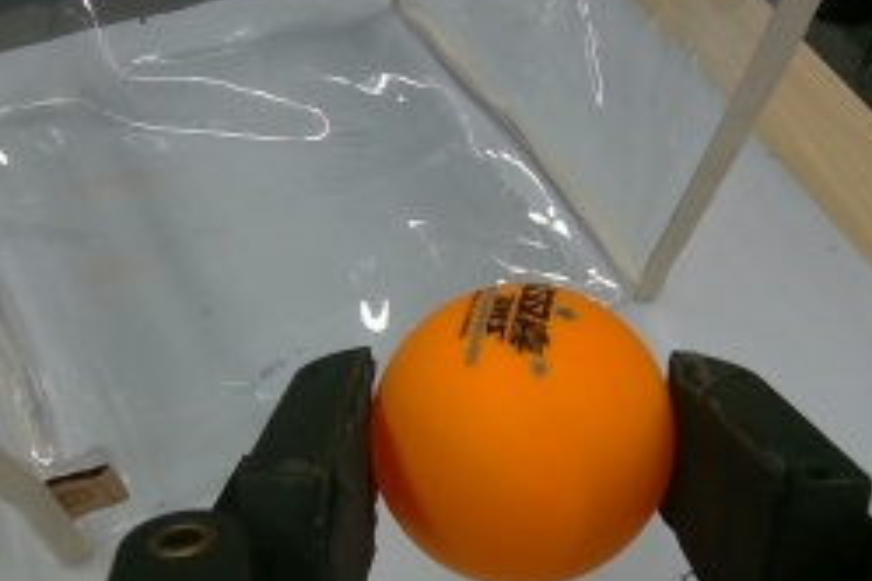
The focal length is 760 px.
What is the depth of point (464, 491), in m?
0.075
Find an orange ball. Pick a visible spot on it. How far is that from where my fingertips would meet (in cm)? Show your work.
Where the fingertips would meet: pixel (517, 410), depth ~ 11.2 cm
Orange ball: pixel (523, 421), depth ~ 7.2 cm
Forward = object depth - fingertip depth = 7.2 - 11.2 = -4.0 cm
Right of the fingertips ~ -0.3 cm
Down from the fingertips ~ -0.1 cm
Total distance = sqrt(forward**2 + right**2 + down**2) = sqrt((-4.0)**2 + (-0.3)**2 + (-0.1)**2) = 4.0 cm
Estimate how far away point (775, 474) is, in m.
0.068
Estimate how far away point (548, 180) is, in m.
0.349
